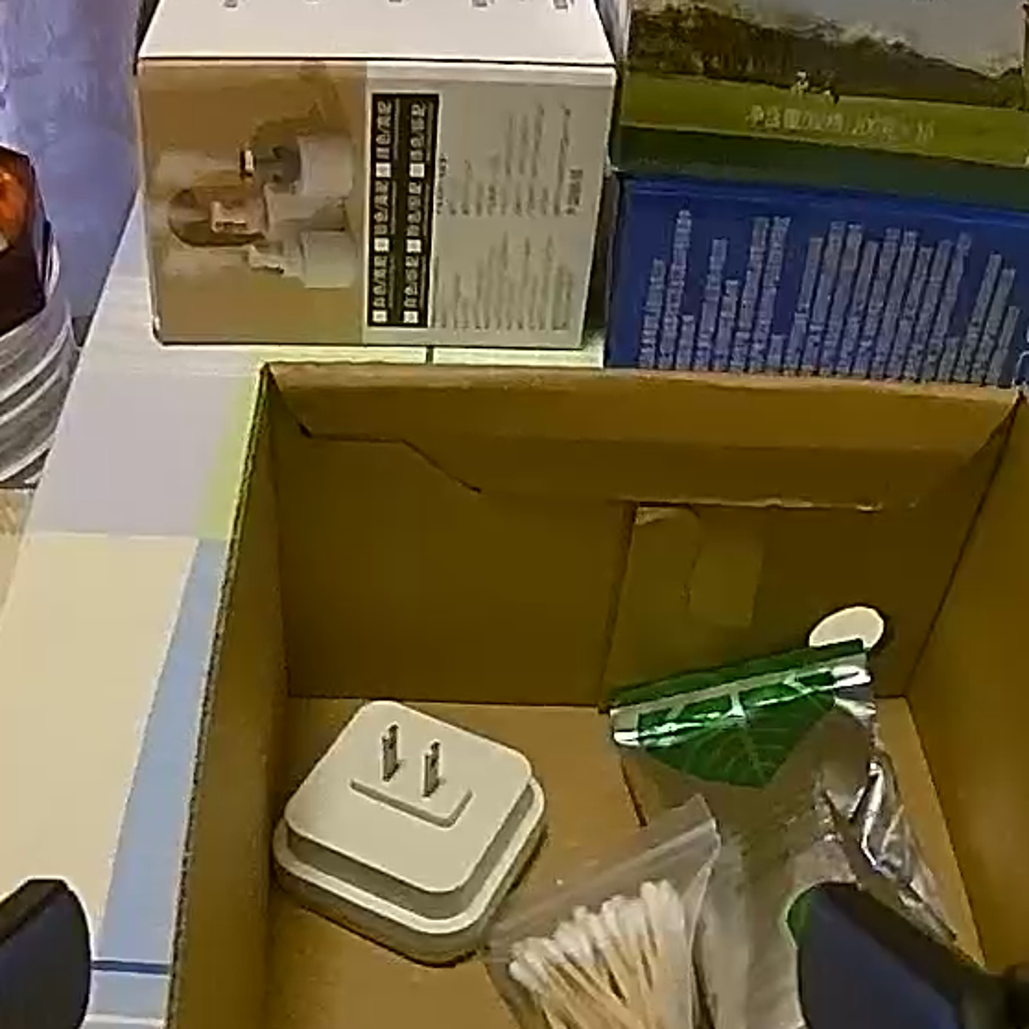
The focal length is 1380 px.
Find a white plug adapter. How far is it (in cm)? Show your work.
Pixel: (408, 823)
Opposite edges: (310, 772), (516, 884)
Apparent span = sqrt((516 - 310)**2 + (884 - 772)**2) = 234 px
Physical span ~ 6.5 cm
Distance = focal length * physical span / apparent span = 1380 * 6.5 / 234 = 38.3 cm
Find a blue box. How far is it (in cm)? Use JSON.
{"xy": [930, 297], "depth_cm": 54.0}
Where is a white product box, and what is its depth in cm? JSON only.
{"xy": [377, 150], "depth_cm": 51.1}
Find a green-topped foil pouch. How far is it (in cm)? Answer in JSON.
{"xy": [755, 703], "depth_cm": 40.9}
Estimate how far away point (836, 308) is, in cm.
54.7
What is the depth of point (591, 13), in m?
0.523
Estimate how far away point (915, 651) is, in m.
0.427
